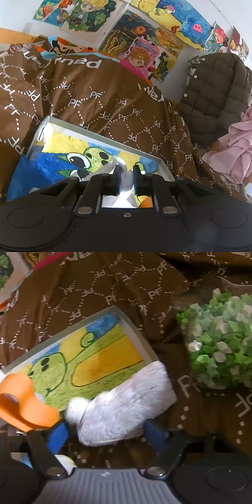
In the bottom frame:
Prompt: I'd like the distance from the camera to the white plush duck at <122, 404>.
A) 14.3 cm B) 2.7 cm C) 8.2 cm D) 4.7 cm
Response: A

Prompt: Would you say the brown blanket at <103, 277> sits under 50 cm away from the camera?
A) Yes B) No
Response: A

Prompt: In the actual world, the shallow box at <134, 332> is how far from the brown blanket at <103, 277>?
A) 15.4 cm B) 25.7 cm
Response: B

